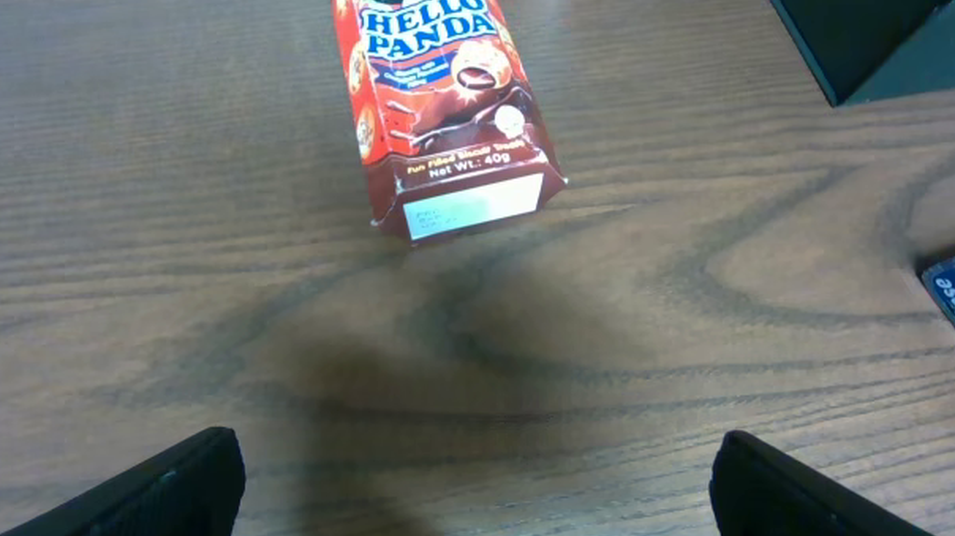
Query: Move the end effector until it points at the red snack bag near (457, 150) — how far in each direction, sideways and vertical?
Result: It needs 0.2 inches left and 1.2 inches up.
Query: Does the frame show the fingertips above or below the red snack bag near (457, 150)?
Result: In the frame, the fingertips are below the red snack bag near (457, 150).
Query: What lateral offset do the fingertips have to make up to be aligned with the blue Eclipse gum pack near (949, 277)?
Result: Should be 7.9 inches right.
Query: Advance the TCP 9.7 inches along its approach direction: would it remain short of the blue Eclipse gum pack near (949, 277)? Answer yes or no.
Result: No.
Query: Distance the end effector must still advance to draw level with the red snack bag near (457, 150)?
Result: Approximately 4.8 inches.
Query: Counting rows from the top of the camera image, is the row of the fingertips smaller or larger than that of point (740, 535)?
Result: The row number is smaller for the fingertips.
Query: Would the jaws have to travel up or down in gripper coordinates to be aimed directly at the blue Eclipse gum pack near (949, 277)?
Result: You'd move down.
